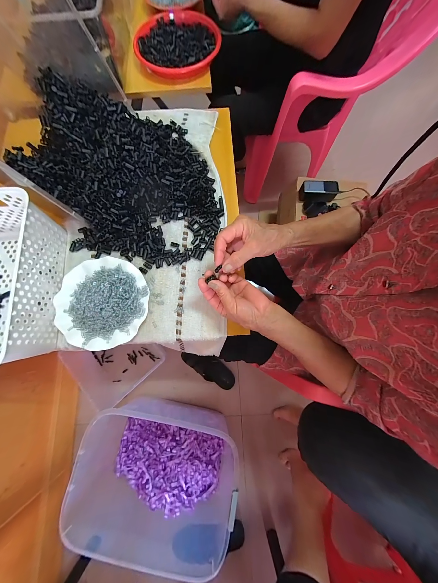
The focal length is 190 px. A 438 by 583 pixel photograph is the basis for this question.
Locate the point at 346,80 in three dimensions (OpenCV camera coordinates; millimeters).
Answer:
(358, -594, 541)

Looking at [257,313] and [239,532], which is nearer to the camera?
[257,313]

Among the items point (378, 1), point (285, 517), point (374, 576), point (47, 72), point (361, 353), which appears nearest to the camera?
point (361, 353)

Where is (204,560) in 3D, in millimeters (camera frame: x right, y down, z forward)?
(-49, 909, 648)

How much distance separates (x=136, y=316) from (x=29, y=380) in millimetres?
539

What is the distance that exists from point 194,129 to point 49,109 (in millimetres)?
308

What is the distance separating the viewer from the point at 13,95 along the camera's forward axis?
19.96 inches

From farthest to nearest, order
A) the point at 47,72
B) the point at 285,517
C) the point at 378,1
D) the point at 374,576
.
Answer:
the point at 285,517 → the point at 374,576 → the point at 378,1 → the point at 47,72

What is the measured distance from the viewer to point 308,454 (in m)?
0.369

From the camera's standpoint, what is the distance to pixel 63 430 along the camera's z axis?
748 mm

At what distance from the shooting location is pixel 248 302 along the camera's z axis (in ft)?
1.079

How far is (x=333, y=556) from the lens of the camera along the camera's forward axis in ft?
2.037

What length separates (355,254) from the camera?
318mm

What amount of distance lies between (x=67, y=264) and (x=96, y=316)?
0.517ft

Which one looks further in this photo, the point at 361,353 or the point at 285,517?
the point at 285,517

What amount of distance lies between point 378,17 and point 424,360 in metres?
0.855

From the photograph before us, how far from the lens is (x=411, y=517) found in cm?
28.2

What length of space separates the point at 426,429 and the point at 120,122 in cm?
70.4

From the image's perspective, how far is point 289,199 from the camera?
845 mm

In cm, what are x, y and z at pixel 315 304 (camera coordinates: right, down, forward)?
(20.3, 2.7, 40.6)

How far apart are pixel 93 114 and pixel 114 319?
0.444m

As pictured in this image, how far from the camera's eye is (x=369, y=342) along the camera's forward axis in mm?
263

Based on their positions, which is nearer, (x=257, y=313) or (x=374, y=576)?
(x=257, y=313)
